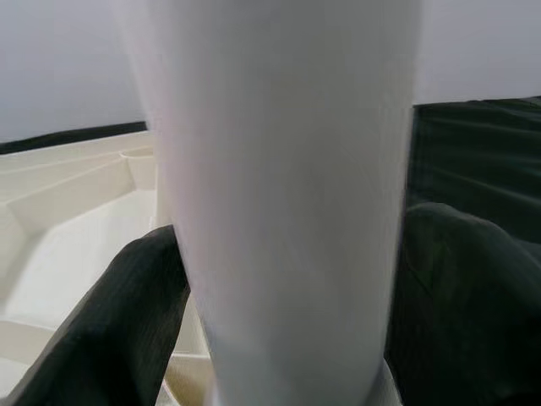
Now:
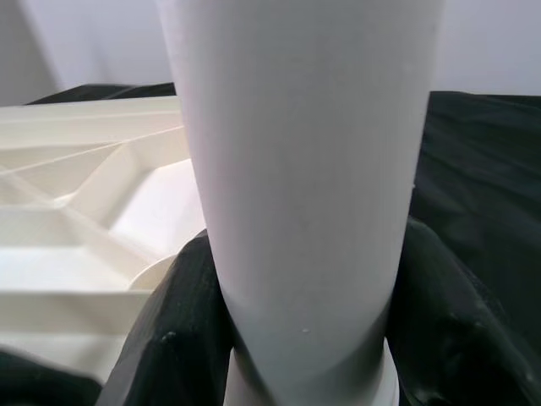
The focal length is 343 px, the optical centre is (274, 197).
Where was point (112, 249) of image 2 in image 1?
[6, 334]
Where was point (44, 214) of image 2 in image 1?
out of view
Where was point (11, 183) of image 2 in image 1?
out of view
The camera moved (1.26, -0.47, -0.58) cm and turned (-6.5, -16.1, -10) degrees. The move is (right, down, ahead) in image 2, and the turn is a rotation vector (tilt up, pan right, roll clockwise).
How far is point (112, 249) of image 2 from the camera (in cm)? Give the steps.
Match in image 1: (6, 334)
Lens distortion: small
Corrected for the turn = (6, 334) rotated by (6.5, 16.1, 10) degrees = (128, 242)
Shift in x = 128 - 112 = 16 px
Pixels from centre = 128 - 274 = -146 px
Depth = (focal length * move right - pixels from centre * move ahead) / shift = (343 * 1.26 - (-146) * (-0.58)) / 16 = (432.18 - 84.68) / 16 = 347.5 / 16 = 21.7 cm
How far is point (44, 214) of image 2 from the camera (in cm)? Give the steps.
Match in image 1: out of view, so can't triangulate
Depth ≈ 24.0 cm
